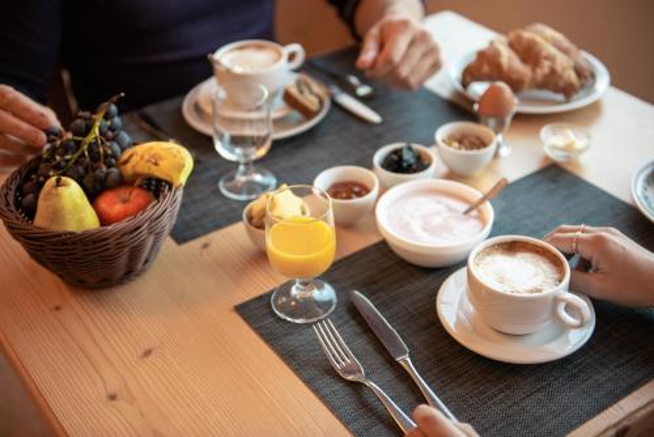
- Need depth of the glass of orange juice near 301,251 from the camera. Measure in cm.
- 103.3 centimetres
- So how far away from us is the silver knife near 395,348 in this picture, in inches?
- 39.3 inches
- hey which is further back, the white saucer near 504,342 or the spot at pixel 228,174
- the spot at pixel 228,174
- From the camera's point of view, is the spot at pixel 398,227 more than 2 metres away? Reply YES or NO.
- NO
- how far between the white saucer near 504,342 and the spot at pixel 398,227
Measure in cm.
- 17.6 centimetres
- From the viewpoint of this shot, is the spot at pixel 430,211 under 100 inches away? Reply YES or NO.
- YES
